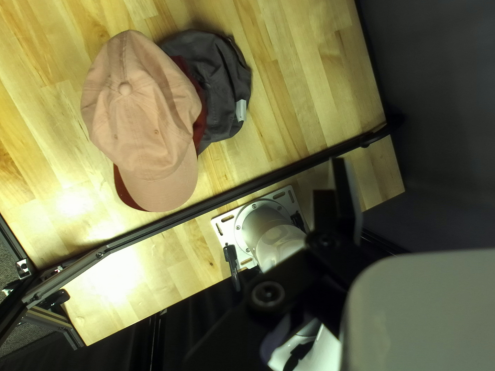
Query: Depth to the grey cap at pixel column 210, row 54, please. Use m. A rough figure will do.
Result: Maybe 0.62 m.
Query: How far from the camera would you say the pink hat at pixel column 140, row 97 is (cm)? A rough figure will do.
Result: Roughly 52 cm.
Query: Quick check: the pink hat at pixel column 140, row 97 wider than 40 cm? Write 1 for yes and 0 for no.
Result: 0
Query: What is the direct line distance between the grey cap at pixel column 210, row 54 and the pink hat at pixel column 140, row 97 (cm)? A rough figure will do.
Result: Roughly 16 cm in a straight line.
